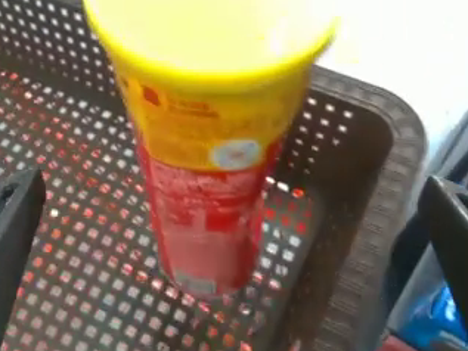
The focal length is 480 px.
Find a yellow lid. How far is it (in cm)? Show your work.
Location: (208, 14)
Endpoints: (89, 17), (334, 17)
Size in pixels = 334 − 89 = 245 px
Physical size ≈ 6.1 cm
Depth = focal length × physical size ÷ size in pixels = 480 × 6.1 ÷ 245 = 12.0 cm
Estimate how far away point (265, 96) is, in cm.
12.3
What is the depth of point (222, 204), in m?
0.169
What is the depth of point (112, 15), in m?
0.120
